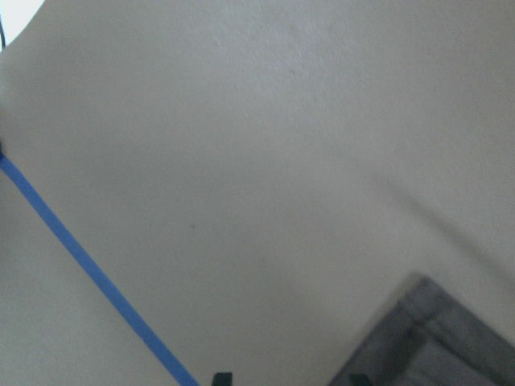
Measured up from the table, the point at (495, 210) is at 0.000 m.
